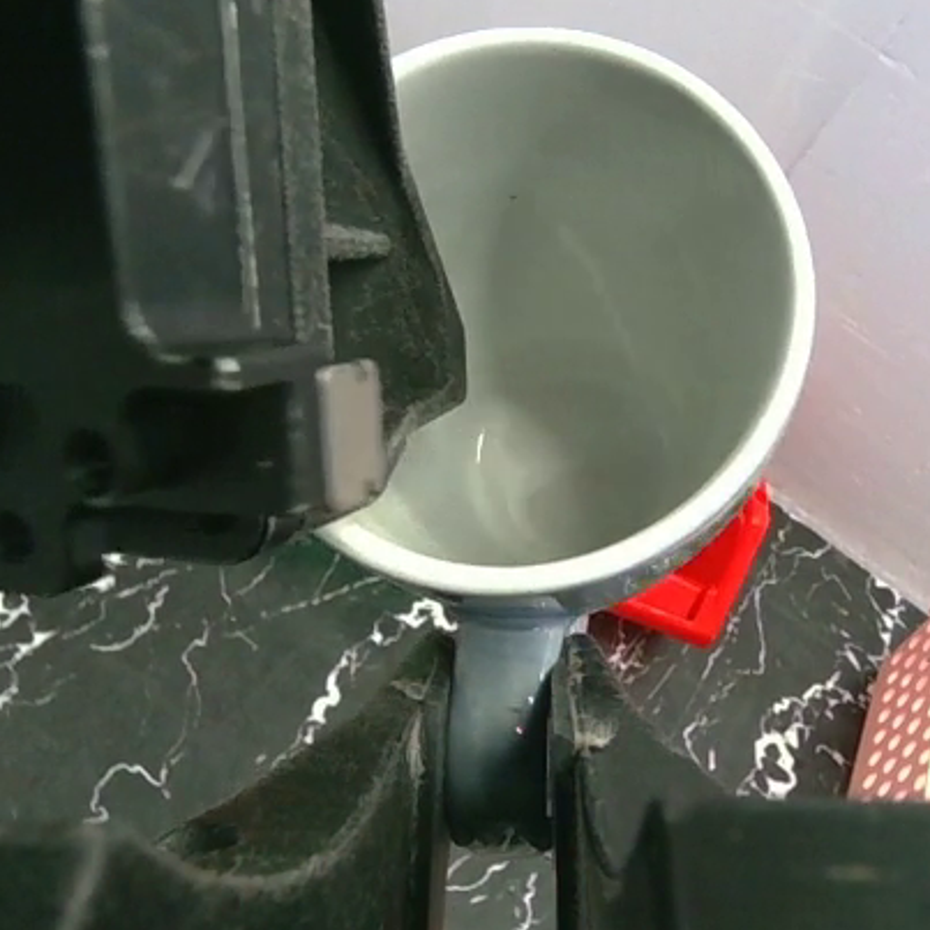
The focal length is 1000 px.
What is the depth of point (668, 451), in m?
0.14
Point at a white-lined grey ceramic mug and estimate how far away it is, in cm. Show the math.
Location: (605, 192)
Opposite edges: (510, 812), (627, 46)
Apparent size = sqrt((627 - 510)**2 + (812 - 46)**2) = 775 px
Real size ~ 9.2 cm
Depth = focal length * real size / apparent size = 1000 * 9.2 / 775 = 11.9 cm
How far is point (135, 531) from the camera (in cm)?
6.7
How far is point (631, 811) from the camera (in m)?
0.08
